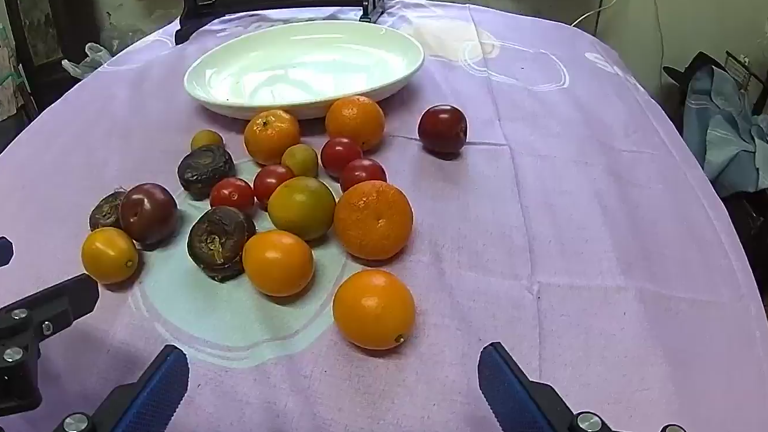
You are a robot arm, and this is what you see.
the orange grip opening ... 0.039 meters.
less depth (the lone plum vs the orange) ... The orange.
